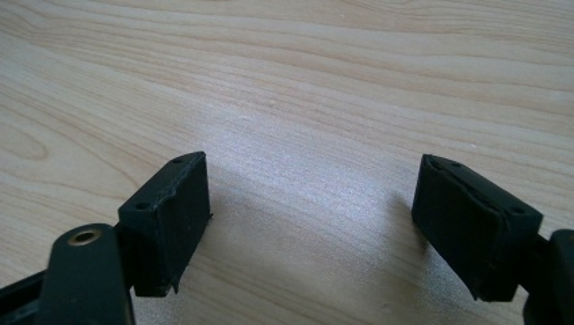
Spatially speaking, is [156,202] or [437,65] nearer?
[156,202]

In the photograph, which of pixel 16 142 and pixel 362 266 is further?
pixel 16 142

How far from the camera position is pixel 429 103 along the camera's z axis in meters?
0.126

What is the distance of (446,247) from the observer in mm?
77

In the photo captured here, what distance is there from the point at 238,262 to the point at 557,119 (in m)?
0.140

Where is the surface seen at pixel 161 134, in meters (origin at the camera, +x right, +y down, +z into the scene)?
(-0.051, -0.011, 0.119)

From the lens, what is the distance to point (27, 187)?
0.108 metres

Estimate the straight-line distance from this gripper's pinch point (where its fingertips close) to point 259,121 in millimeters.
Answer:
32

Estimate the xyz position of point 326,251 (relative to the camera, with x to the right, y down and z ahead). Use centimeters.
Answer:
(1.3, 3.0, 9.8)

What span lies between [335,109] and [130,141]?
8.5 centimetres

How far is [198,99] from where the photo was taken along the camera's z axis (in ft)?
0.419

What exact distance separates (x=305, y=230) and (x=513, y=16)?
15.8 cm

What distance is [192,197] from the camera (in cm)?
8.0

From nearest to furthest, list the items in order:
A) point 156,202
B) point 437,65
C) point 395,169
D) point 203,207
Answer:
point 156,202, point 203,207, point 395,169, point 437,65

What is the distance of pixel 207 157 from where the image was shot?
0.114 m

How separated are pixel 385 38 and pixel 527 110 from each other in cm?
6.9

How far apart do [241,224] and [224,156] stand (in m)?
0.028

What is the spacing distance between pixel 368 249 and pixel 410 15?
12.5 cm

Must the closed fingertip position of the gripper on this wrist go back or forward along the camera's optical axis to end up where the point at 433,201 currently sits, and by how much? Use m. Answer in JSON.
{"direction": "back", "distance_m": 0.032}

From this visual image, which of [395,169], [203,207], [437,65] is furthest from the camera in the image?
[437,65]

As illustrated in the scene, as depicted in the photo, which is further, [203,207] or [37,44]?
[37,44]

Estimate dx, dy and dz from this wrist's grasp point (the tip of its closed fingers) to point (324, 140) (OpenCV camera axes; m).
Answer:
(0.006, -0.015, 0.005)

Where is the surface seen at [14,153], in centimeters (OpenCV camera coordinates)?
(-10.7, -0.3, 11.5)

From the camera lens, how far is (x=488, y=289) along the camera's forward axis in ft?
0.214

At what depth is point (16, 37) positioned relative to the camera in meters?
0.145

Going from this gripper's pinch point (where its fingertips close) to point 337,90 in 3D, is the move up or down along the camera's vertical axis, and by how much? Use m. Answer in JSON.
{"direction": "up", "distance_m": 0.038}

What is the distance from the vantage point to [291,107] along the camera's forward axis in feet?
0.411
